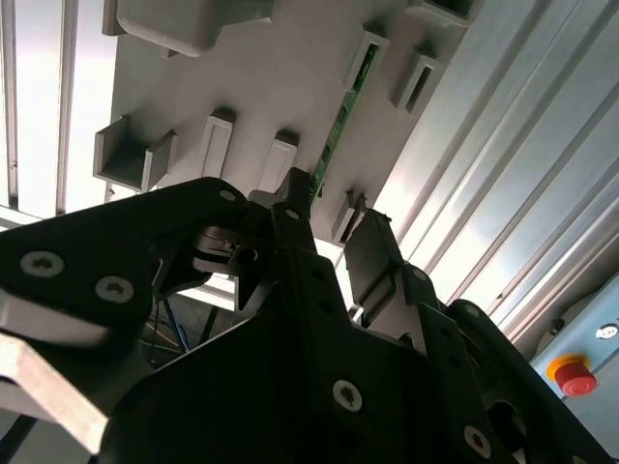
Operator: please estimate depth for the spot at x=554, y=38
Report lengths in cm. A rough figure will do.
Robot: 24 centimeters.
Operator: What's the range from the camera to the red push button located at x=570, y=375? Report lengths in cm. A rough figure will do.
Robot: 32 centimeters.
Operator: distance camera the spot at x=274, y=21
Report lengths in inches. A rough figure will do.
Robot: 9 inches.
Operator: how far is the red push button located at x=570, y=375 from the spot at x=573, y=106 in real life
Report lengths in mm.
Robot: 222 millimeters.
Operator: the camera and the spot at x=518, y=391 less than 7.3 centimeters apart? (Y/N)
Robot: N.
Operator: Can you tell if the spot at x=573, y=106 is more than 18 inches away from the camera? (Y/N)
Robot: N.
